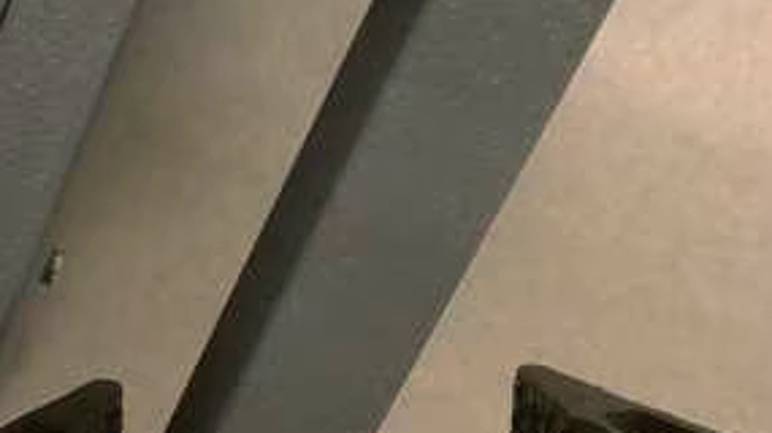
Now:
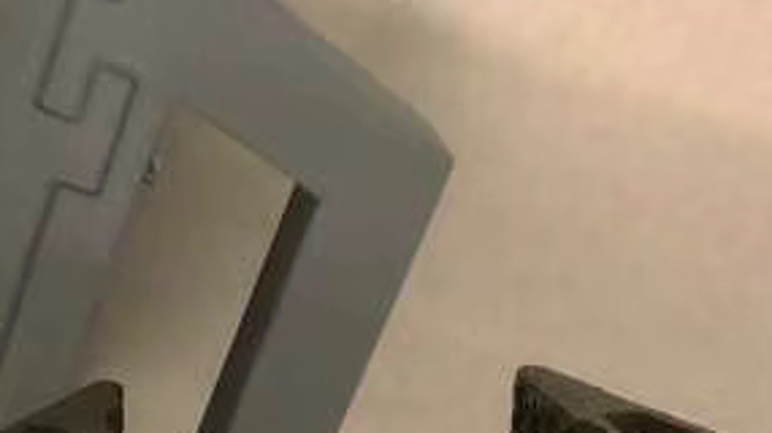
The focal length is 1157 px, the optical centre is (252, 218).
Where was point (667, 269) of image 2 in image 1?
[764, 209]
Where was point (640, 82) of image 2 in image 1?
out of view
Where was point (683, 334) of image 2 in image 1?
out of view
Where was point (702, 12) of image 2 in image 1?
out of view
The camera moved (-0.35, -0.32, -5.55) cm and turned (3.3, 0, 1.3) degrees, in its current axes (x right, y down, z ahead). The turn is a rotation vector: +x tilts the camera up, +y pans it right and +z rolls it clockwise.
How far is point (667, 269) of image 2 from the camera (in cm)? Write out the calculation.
Match in image 1: (764, 209)
Lens distortion: small
With the camera's turn undone = (764, 209) rotated by (-3.3, 0, -1.3) degrees = (765, 264)
Parallax in x = 765 - 667 = 98 px
Pixels from centre = 765 - 252 = 513 px
Depth = (focal length * move right - pixels from centre * move ahead) / parallax = (1157 * (-0.35) - 513 * (-5.55)) / 98 = (-404.95 - (-2847.15)) / 98 = 2442.2 / 98 = 24.9 cm
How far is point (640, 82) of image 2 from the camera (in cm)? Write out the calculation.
Match in image 1: out of view, so can't triangulate
Estimated depth ~ 23.6 cm
